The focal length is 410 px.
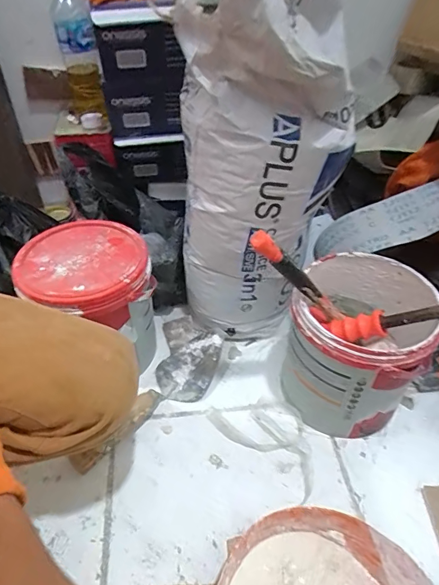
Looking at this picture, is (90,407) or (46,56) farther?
(46,56)

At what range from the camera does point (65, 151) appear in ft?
2.22

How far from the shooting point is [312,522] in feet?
1.51

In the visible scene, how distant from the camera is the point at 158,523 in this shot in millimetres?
498

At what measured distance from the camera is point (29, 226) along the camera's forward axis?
0.70 metres

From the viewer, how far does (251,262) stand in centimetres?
58.3

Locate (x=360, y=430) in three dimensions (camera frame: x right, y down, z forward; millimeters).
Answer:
(191, 187, 563)

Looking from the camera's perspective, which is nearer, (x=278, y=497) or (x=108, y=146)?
(x=278, y=497)

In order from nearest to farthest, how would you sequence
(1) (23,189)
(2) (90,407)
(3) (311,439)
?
(2) (90,407) < (3) (311,439) < (1) (23,189)

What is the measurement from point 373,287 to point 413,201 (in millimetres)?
161

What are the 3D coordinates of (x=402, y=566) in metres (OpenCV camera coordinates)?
(0.185, 0.276, 0.422)

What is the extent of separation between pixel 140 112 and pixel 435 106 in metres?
0.55

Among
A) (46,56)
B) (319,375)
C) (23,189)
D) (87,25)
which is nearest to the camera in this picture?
(319,375)

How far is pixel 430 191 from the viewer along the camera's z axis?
64.4 centimetres

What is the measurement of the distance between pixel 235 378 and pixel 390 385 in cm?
24.0

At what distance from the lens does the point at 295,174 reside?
0.49 m

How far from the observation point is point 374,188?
83.5 centimetres

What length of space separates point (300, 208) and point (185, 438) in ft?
1.15

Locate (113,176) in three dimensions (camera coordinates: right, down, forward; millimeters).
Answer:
(-204, -224, 786)

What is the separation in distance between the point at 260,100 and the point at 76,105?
47.5 cm

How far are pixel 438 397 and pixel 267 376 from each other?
26.0 centimetres

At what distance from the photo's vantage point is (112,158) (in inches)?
30.74

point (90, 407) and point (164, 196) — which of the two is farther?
point (164, 196)
